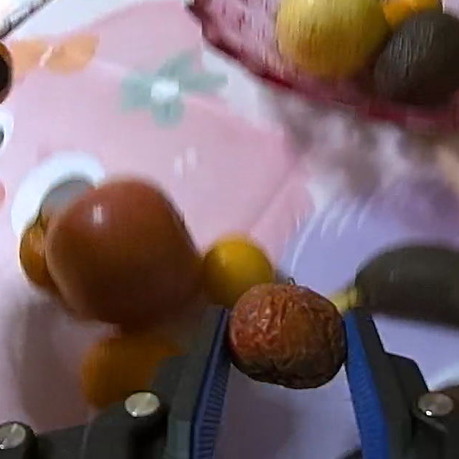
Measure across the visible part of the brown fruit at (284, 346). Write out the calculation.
True span ≈ 2.5 cm
Opposite edges: (277, 383), (298, 286)
Span in the image = √((298 - 277)² + (383 - 286)²) = 99 px
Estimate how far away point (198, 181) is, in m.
0.250
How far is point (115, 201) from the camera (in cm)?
16.2
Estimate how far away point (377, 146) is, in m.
0.258
